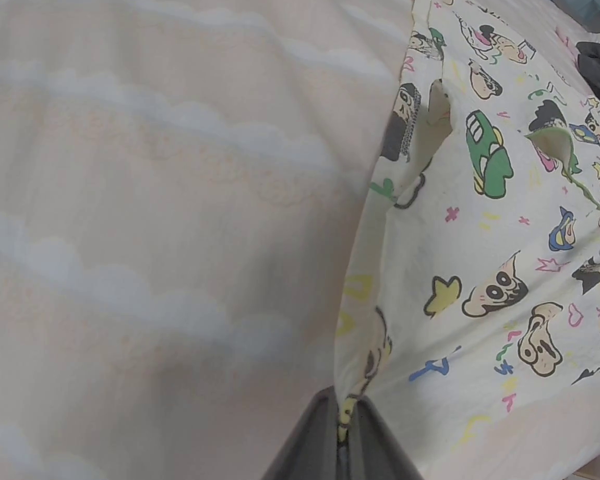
Camera-to-surface at <380, 160> range? A rough figure will do. Answer in a sentence. The estimated depth of the surface at <380, 160> from the camera is 12 cm.
Can you tell if the surface at <232, 361> is more than 20 cm away from the camera? Answer yes or no. no
Quick check: how far is the surface at <272, 96> from the surface at <280, 419>? A rough figure will do. Answer in a sentence. As the crow flies, the surface at <272, 96> to the surface at <280, 419> is 14 cm.
distance camera the surface at <103, 344>
A rough figure will do. Answer in a sentence. From the viewpoint of this photo, the surface at <103, 344> is 8 cm away.
Please report the distance between the lens and the surface at <280, 419>. A rough figure will do. Answer in a sentence. Measured from the camera, the surface at <280, 419> is 9 cm away.
